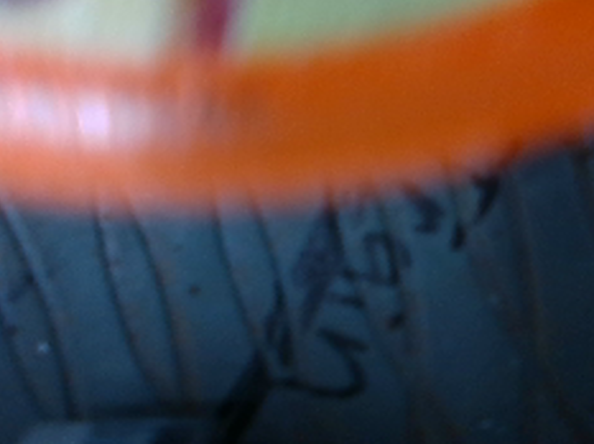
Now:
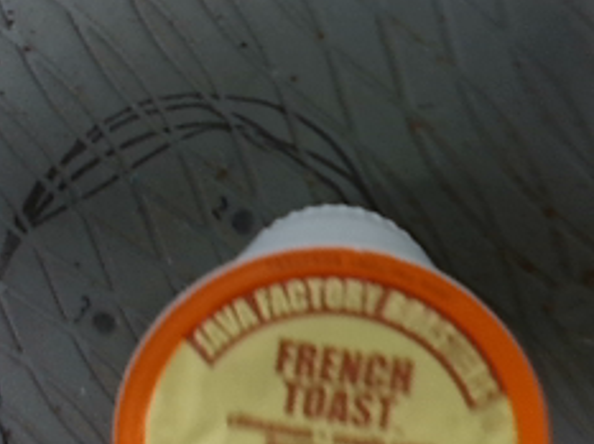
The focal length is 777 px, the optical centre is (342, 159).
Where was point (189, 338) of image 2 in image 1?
moved
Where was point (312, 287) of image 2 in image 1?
moved
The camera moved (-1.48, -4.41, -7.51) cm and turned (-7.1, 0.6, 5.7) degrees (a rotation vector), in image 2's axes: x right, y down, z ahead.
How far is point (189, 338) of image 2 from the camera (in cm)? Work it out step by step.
Match in image 1: it moved, so can't triangulate
Estimated depth ≈ 8.7 cm
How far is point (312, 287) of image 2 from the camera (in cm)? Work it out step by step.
Match in image 1: it moved, so can't triangulate
Estimated depth ≈ 8.6 cm
